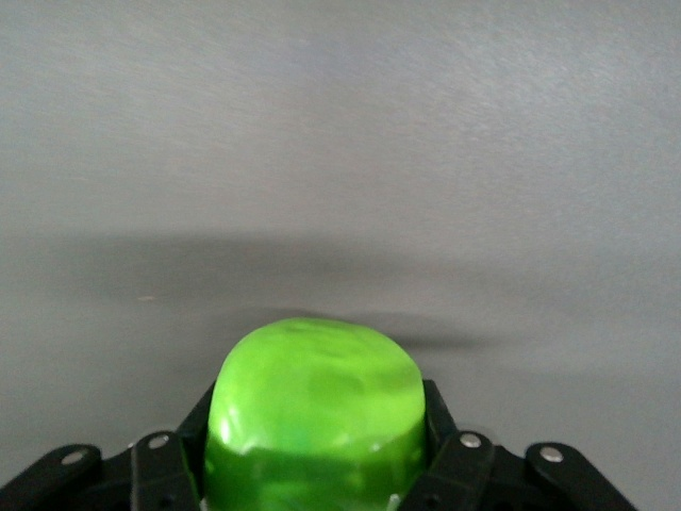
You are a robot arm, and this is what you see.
depth from camera for point [269, 108]
Tell me briefly.
Somewhere near 17.7 cm.
Point [173, 423] or point [655, 117]: which one is farther away from the camera? Tell me briefly.
That's point [173, 423].
Is point [18, 465] nearer the camera than point [347, 355], or is it the reverse? Tell me briefly.
Point [347, 355] is the nearer one.
Estimate the distance between the camera and point [190, 26]. Tell me briefly.
17.2 cm or so.
